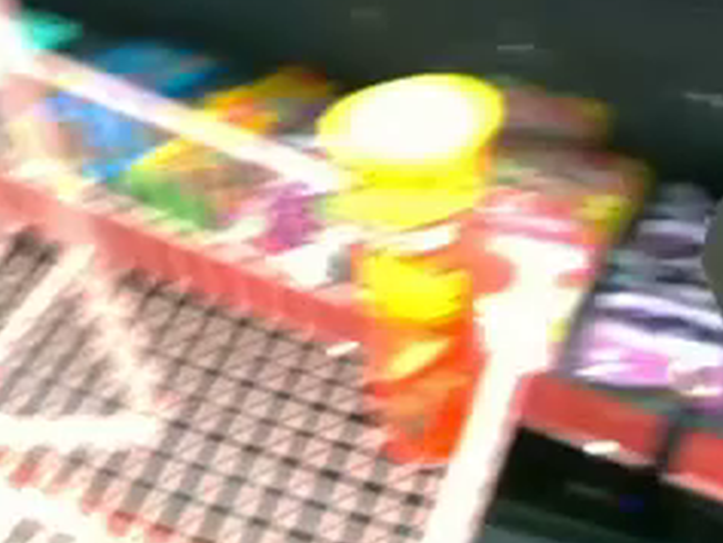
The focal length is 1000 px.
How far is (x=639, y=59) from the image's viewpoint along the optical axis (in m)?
0.879

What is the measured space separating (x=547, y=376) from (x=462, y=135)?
13.39 inches

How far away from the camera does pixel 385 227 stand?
451 millimetres

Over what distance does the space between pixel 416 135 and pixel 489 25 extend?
0.500m

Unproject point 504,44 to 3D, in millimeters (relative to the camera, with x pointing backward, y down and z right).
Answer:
(-911, -205, 126)

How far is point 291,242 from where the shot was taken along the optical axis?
31.18 inches

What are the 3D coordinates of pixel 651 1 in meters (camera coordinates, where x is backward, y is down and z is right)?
(-0.841, -0.221, 0.234)

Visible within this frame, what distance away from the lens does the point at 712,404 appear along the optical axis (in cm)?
71.7

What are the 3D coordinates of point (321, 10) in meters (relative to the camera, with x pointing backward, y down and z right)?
(-0.955, -0.251, -0.039)

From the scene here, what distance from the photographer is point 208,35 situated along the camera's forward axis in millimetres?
1021

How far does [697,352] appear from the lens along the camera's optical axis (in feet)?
2.431

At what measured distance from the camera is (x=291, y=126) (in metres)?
0.930

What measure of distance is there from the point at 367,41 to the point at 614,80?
0.229 meters

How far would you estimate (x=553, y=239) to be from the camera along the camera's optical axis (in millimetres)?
791

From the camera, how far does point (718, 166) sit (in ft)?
3.000
